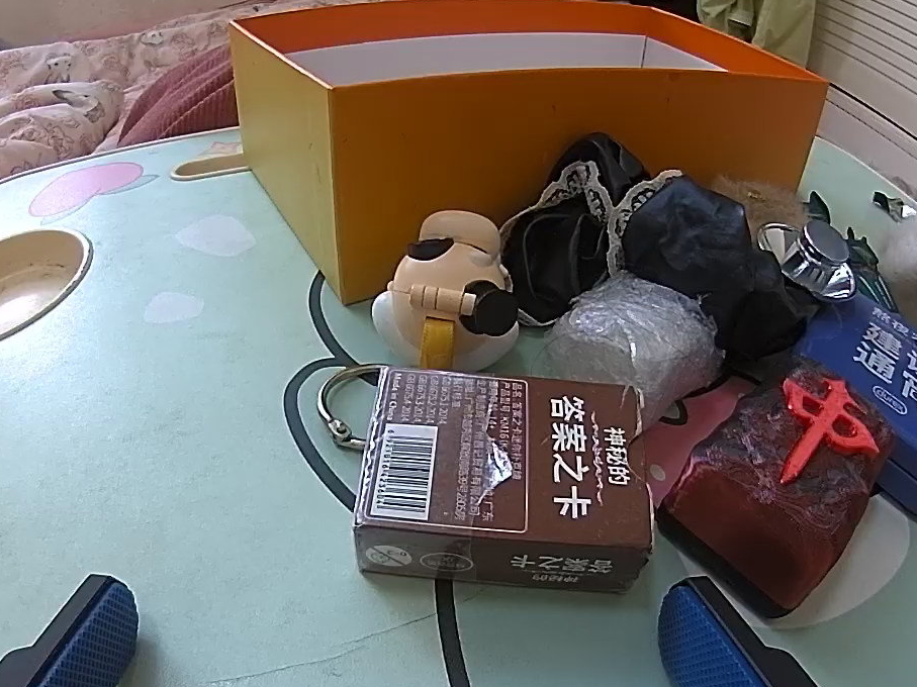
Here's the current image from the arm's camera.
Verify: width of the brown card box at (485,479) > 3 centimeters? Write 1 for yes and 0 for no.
1

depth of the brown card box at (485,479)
10.9 centimeters

